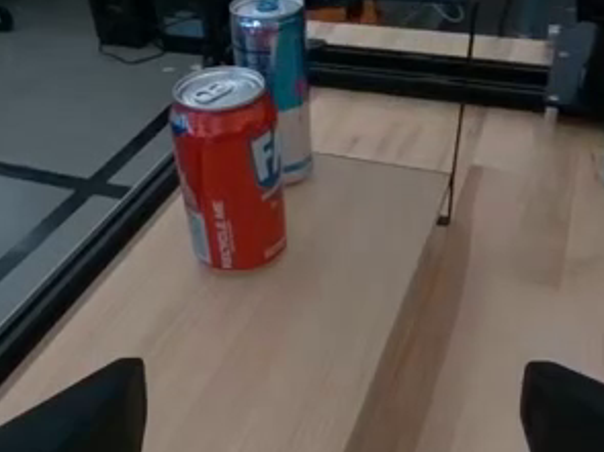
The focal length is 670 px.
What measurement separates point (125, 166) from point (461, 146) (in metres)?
1.934

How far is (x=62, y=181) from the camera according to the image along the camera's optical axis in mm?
2359

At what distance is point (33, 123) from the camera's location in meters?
2.747

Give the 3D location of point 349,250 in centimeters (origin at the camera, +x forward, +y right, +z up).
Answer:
(46.1, 3.2, -1.8)

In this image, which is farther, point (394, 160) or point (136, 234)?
point (394, 160)

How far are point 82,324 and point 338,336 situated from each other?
163mm

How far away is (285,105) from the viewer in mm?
486

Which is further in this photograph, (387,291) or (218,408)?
(387,291)

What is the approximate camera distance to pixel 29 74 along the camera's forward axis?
3.157m

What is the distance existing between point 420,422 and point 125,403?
1.115 ft

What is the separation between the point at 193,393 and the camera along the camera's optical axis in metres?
0.367

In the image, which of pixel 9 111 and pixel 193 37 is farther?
pixel 193 37

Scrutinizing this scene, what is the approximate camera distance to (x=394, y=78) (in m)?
0.751

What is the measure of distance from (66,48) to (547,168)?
10.584ft

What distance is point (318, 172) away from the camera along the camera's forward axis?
0.544 meters

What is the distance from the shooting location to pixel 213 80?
41.1 cm

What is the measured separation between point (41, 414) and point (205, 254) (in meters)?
0.364

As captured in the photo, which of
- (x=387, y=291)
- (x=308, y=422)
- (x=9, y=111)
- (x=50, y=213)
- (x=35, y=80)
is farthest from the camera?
(x=35, y=80)

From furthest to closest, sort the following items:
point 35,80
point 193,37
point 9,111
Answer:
point 193,37, point 35,80, point 9,111

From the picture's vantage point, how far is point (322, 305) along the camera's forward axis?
41.9 cm

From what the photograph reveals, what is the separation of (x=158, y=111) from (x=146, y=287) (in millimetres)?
2437

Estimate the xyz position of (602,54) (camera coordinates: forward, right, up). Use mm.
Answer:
(649, 286, 163)

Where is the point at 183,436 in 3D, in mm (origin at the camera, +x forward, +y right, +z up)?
(344, -63, -112)
